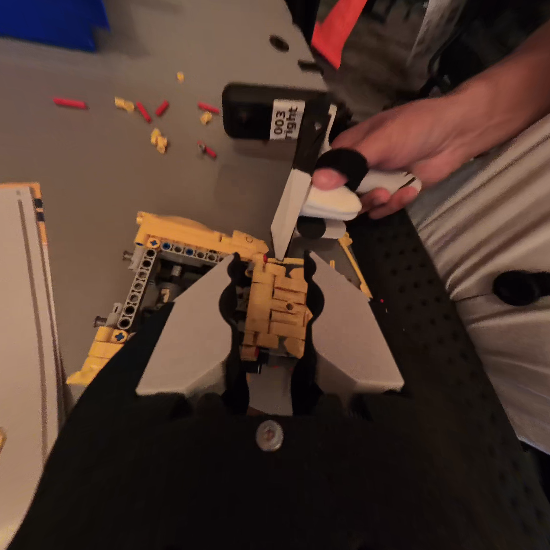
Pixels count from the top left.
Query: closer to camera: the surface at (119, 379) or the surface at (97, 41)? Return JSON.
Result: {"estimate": "surface at (119, 379)"}
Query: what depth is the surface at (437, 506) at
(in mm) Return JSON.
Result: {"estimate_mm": 41}
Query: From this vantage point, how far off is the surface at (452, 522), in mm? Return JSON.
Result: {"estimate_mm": 39}
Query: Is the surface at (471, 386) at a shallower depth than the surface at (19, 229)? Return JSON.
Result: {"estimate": false}
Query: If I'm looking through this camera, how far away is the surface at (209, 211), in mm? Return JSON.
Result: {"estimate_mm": 234}
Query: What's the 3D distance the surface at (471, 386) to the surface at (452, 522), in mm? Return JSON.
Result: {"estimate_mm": 282}
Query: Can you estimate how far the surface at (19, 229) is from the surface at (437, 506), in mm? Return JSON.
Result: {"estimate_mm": 268}
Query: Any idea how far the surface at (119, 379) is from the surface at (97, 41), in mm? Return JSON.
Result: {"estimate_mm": 383}
